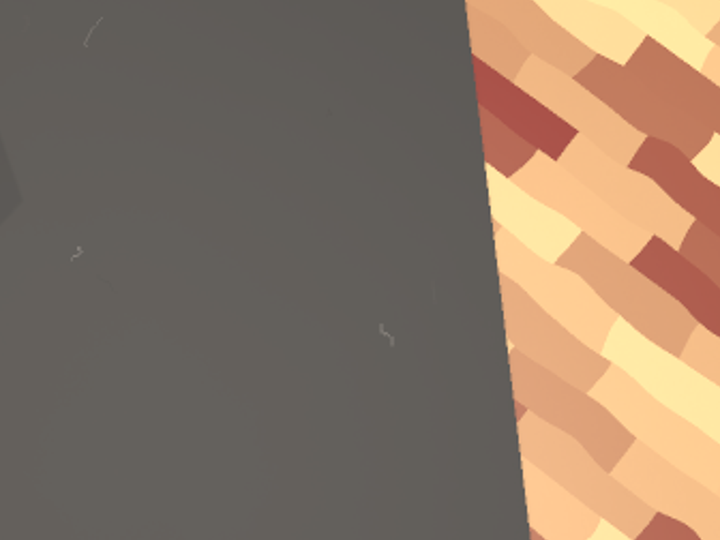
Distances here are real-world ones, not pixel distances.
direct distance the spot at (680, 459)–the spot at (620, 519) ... 1.6cm.
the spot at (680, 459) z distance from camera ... 19.2cm.
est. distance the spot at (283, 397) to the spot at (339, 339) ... 1.5cm.
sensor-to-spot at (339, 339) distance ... 19.2cm.
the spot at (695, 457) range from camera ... 19.3cm.
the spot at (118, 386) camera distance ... 18.6cm.
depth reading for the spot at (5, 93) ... 20.0cm.
